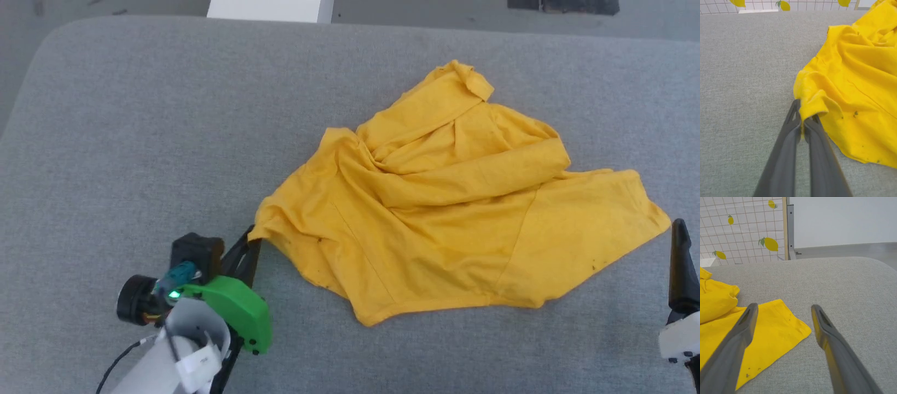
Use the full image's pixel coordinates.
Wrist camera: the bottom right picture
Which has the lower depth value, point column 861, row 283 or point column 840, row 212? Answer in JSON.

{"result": "point column 861, row 283"}

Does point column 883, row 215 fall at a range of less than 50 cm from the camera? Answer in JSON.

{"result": false}

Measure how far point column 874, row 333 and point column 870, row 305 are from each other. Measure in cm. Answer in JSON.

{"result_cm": 6.5}

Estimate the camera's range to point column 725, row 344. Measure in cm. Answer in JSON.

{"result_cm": 6.4}

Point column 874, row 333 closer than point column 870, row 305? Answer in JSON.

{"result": true}

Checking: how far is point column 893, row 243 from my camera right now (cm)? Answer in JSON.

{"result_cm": 119.3}

